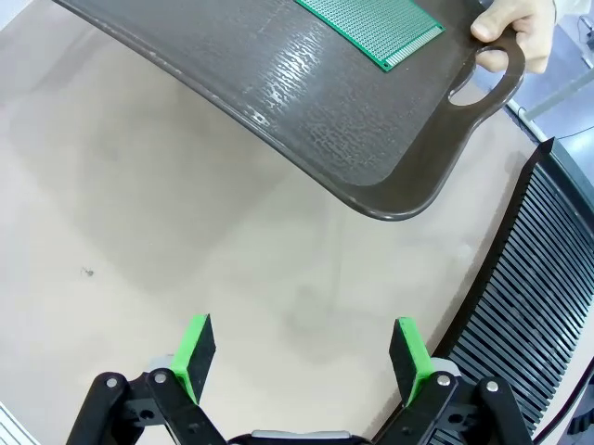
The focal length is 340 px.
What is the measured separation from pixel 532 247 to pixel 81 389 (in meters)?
0.448

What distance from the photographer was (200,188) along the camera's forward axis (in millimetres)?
263

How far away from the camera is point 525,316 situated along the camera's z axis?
0.269 meters

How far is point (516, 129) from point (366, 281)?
27.6 centimetres

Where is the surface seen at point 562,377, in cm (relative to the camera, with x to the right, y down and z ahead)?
(31.0, 17.1, 26.9)

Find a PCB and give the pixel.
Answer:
(371, 28)

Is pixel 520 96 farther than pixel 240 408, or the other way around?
pixel 520 96

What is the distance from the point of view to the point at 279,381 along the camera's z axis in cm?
24.8

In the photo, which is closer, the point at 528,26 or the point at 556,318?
the point at 528,26

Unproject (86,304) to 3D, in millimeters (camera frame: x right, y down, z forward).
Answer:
(-175, 61, 233)

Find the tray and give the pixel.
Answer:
(306, 103)

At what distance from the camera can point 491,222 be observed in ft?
0.990

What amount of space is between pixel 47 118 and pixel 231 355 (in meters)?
0.286

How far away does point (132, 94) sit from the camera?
0.265 metres

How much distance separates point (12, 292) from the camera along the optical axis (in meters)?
0.221

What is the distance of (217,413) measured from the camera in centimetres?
23.6

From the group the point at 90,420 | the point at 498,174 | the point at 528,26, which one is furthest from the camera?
the point at 498,174

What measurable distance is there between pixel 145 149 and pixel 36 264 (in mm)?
145

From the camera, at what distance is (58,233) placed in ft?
0.778
